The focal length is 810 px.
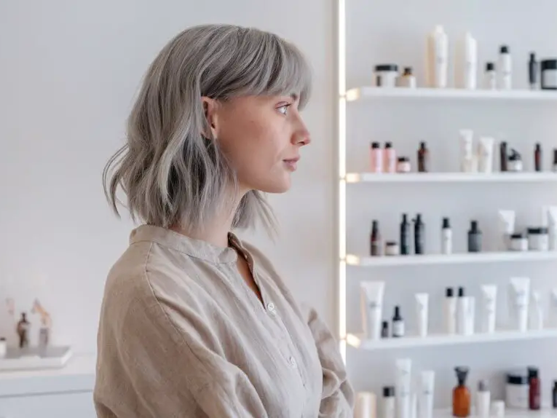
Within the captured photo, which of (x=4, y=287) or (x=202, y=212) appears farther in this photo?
(x=4, y=287)

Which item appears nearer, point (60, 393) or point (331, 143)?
point (60, 393)

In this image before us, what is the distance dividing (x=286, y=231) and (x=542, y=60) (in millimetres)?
1065

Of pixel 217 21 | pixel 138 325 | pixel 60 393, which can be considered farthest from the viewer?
pixel 217 21

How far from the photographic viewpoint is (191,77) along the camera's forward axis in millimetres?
1122

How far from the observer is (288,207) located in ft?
8.65

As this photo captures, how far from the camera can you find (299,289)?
2.65m

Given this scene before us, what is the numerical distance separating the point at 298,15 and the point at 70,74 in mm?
744

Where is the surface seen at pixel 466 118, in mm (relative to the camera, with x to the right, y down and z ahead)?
(647, -312, 2794)

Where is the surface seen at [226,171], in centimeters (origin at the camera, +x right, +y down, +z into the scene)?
(-8, -5, 118)

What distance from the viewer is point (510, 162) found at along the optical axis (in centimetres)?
270

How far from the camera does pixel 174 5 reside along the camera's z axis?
8.26ft

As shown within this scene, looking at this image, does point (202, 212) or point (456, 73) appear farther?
point (456, 73)

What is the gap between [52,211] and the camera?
2456 millimetres

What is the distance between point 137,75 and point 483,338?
1390 millimetres

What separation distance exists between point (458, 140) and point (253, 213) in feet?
5.18

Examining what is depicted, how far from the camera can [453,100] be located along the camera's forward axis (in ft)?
9.07

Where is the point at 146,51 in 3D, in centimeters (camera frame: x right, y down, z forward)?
(-41, -48, 251)

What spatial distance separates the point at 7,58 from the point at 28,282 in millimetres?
664

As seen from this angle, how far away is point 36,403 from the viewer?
2.16 metres

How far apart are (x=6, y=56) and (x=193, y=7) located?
1.90 ft

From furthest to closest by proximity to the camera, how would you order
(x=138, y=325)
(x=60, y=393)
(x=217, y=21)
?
(x=217, y=21), (x=60, y=393), (x=138, y=325)

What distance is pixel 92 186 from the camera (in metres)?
2.49
